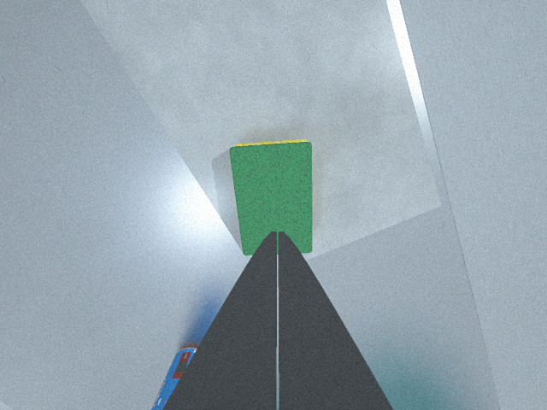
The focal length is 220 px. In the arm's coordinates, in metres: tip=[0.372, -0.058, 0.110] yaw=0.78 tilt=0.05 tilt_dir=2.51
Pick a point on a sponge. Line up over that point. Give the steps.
Sponge: pixel (273, 191)
Where the gripper would land: (278, 202)
Error right in the image ≈ -0.004 m
Error up in the image ≈ 0.010 m
Image right, in the arm's axes = (cos(yaw), sin(yaw)) = (cos(0.78), sin(0.78)) = (0.711, 0.703)
Image up, in the arm's axes = (-sin(yaw), cos(yaw)) = (-0.703, 0.711)
Move = error right × image right + error up × image up = -0.004 × (0.711, 0.703) + 0.010 × (-0.703, 0.711) = (-0.010, 0.004) m
New position = tip + move = (0.372, -0.058) + (-0.010, 0.004) = (0.362, -0.054) m
Length of the move = √((-0.010)² + 0.004²) = 0.011 m
Lined up already (within 0.02 m)? 0.011 < 0.02, so yes
